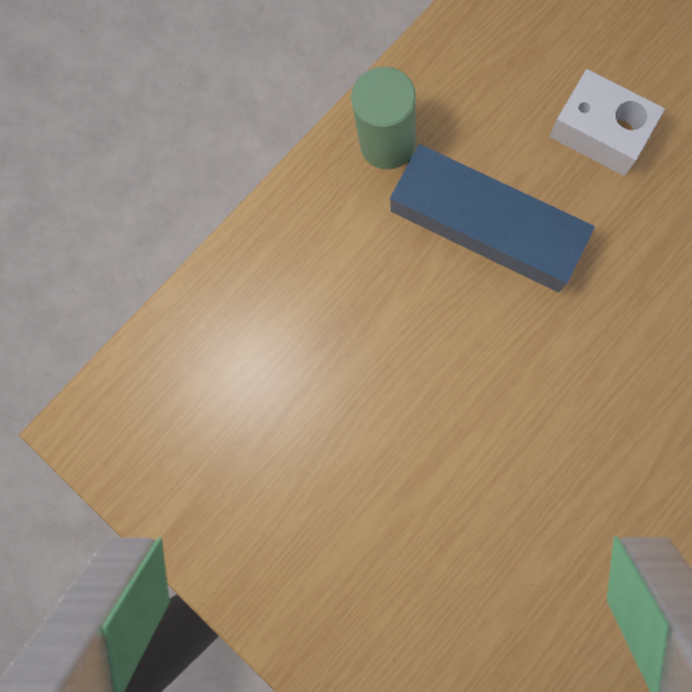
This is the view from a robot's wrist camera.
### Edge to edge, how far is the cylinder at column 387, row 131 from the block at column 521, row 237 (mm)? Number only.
6

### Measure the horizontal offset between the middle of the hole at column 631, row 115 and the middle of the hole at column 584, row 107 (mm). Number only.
35

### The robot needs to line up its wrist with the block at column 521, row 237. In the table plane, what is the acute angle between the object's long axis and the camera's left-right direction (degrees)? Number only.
28

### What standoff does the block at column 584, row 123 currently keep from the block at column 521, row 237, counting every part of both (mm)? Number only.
61

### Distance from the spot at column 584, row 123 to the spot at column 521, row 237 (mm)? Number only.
102

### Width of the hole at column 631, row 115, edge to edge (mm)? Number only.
24

